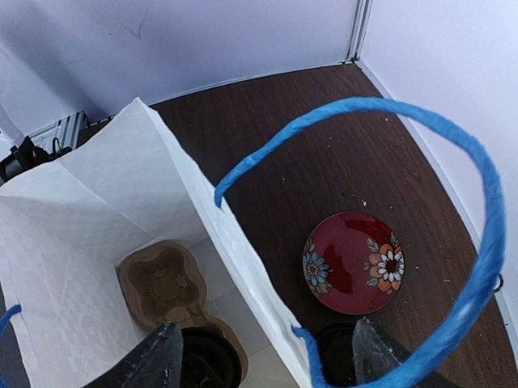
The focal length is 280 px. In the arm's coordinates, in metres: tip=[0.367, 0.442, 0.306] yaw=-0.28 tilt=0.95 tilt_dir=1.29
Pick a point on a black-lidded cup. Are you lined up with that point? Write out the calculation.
Black-lidded cup: at (207, 360)
Going straight down, the gripper lands at: (266, 339)
Offset right in the picture ≈ -0.056 m
Offset up in the picture ≈ -0.021 m
Picture right, in the arm's axes = (cos(yaw), sin(yaw)) = (cos(-0.28), sin(-0.28)) = (0.961, -0.276)
Picture up, in the arm's axes = (-sin(yaw), cos(yaw)) = (0.276, 0.961)
Move = offset right × picture right + offset up × picture up = -0.056 × (0.961, -0.276) + (-0.021) × (0.276, 0.961) = (-0.060, -0.005) m
Target = tip + move = (0.367, 0.442) + (-0.060, -0.005) = (0.307, 0.437) m
Length of the move = √((-0.060)² + (-0.005)²) = 0.060 m
Lined up (within 0.02 m)? 0.060 ≥ 0.02, so no
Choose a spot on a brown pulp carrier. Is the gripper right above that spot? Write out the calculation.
Brown pulp carrier: at (158, 279)
Going straight down, the gripper lands at: (266, 339)
Offset right in the picture ≈ -0.156 m
Offset up in the picture ≈ 0.080 m
Picture right, in the arm's axes = (cos(yaw), sin(yaw)) = (cos(-0.28), sin(-0.28)) = (0.961, -0.276)
Picture up, in the arm's axes = (-sin(yaw), cos(yaw)) = (0.276, 0.961)
Move = offset right × picture right + offset up × picture up = -0.156 × (0.961, -0.276) + 0.080 × (0.276, 0.961) = (-0.128, 0.120) m
Target = tip + move = (0.367, 0.442) + (-0.128, 0.120) = (0.239, 0.562) m
Length of the move = √((-0.128)² + 0.120²) = 0.175 m
Lined up (within 0.02 m)? 0.175 ≥ 0.02, so no
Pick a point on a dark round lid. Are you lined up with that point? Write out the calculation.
Dark round lid: at (332, 352)
Going straight down, the gripper lands at: (266, 339)
Offset right in the picture ≈ 0.074 m
Offset up in the picture ≈ -0.019 m
Picture right, in the arm's axes = (cos(yaw), sin(yaw)) = (cos(-0.28), sin(-0.28)) = (0.961, -0.276)
Picture up, in the arm's axes = (-sin(yaw), cos(yaw)) = (0.276, 0.961)
Move = offset right × picture right + offset up × picture up = 0.074 × (0.961, -0.276) + (-0.019) × (0.276, 0.961) = (0.066, -0.039) m
Target = tip + move = (0.367, 0.442) + (0.066, -0.039) = (0.433, 0.403) m
Length of the move = √(0.066² + (-0.039)²) = 0.077 m
Lined up (within 0.02 m)? 0.077 ≥ 0.02, so no
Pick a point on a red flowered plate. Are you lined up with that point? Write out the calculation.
Red flowered plate: at (354, 263)
Going straight down, the gripper lands at: (266, 339)
Offset right in the picture ≈ 0.130 m
Offset up in the picture ≈ 0.103 m
Picture right, in the arm's axes = (cos(yaw), sin(yaw)) = (cos(-0.28), sin(-0.28)) = (0.961, -0.276)
Picture up, in the arm's axes = (-sin(yaw), cos(yaw)) = (0.276, 0.961)
Move = offset right × picture right + offset up × picture up = 0.130 × (0.961, -0.276) + 0.103 × (0.276, 0.961) = (0.153, 0.063) m
Target = tip + move = (0.367, 0.442) + (0.153, 0.063) = (0.520, 0.505) m
Length of the move = √(0.153² + 0.063²) = 0.165 m
Lined up (within 0.02 m)? 0.165 ≥ 0.02, so no
